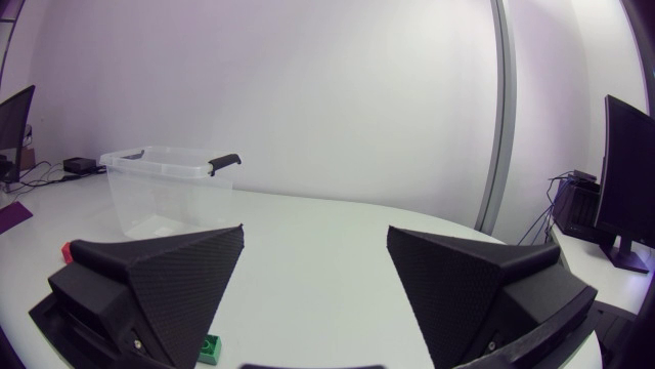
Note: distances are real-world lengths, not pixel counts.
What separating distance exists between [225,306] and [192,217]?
6.02 inches

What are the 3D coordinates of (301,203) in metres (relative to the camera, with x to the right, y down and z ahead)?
(-0.053, 0.097, 0.733)

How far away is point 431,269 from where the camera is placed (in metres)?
0.066

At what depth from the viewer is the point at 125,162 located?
1.007 ft

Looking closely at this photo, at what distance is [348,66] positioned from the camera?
0.722m

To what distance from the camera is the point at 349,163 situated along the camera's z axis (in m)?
0.796

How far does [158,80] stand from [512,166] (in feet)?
5.063

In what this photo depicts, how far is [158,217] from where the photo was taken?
34.9cm

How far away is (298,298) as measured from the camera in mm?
315

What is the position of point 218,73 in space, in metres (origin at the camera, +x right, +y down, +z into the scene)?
(-0.356, -0.355, 0.725)

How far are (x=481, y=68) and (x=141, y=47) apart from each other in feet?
4.701

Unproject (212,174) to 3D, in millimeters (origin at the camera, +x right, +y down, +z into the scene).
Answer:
(-164, 3, 336)

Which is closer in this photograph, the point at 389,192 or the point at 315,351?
the point at 315,351

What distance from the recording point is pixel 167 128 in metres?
0.768

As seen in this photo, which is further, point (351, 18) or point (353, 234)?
point (351, 18)

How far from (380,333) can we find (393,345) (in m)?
0.028

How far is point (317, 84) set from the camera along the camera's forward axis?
0.737 meters

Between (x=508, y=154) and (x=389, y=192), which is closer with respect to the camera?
(x=508, y=154)

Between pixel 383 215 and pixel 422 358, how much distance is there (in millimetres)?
503

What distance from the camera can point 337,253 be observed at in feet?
1.500

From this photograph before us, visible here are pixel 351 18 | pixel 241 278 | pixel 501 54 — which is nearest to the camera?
pixel 241 278

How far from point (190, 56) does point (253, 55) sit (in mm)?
259

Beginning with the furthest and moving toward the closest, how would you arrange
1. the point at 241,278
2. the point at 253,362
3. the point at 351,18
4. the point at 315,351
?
the point at 351,18, the point at 241,278, the point at 315,351, the point at 253,362
